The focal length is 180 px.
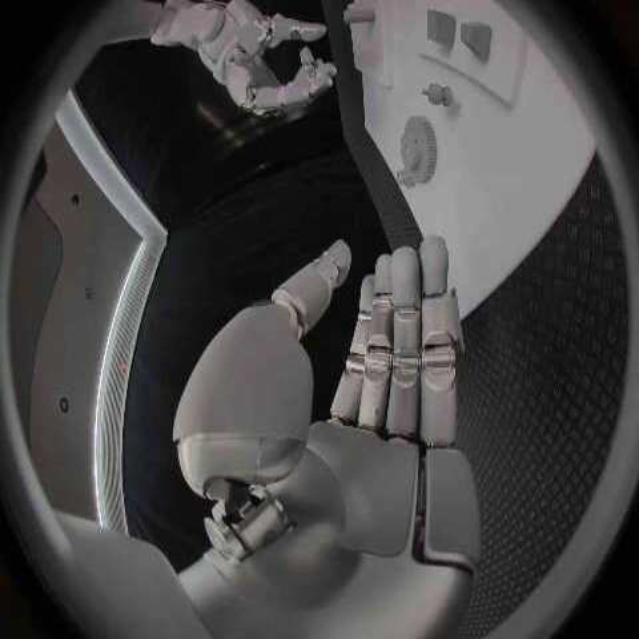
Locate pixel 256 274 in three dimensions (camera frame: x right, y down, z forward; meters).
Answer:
(-0.364, -0.194, 0.930)

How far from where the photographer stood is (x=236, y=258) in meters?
0.998

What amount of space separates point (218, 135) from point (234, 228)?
0.569 m

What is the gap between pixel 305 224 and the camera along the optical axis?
970 mm

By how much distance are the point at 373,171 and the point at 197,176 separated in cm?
146.3

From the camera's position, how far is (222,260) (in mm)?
1020

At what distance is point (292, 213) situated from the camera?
1.016 metres

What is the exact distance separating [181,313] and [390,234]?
1.246m

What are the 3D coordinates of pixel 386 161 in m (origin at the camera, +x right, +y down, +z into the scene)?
(0.113, -0.221, 0.256)

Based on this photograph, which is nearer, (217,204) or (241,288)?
(241,288)

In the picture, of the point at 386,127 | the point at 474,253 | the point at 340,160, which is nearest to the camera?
the point at 474,253

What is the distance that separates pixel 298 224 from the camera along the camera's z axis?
979mm

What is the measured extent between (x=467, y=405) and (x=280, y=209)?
1.185m

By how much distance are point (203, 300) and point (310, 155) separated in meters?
1.119

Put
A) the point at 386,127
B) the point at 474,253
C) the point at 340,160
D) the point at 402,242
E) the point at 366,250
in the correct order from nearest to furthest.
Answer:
the point at 474,253
the point at 386,127
the point at 402,242
the point at 366,250
the point at 340,160

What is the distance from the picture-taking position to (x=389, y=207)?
0.313 m

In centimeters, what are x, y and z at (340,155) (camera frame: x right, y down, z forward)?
(13.2, -98.2, 112.0)

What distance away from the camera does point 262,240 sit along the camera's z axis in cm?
99.9

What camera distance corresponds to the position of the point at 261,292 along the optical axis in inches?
35.02

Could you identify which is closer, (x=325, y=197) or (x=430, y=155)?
(x=430, y=155)

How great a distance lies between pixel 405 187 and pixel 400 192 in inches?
1.08

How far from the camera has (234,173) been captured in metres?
1.144

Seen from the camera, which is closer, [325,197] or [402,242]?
[402,242]
